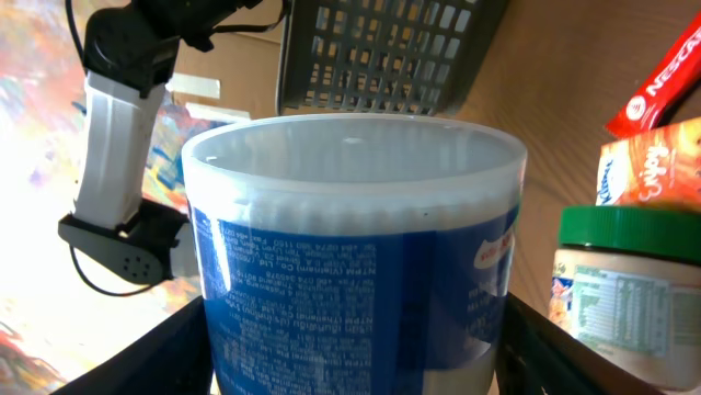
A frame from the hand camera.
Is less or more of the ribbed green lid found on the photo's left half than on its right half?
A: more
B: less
B

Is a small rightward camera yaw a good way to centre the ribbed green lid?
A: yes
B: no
A

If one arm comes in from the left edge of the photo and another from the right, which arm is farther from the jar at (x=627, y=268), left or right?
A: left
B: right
A

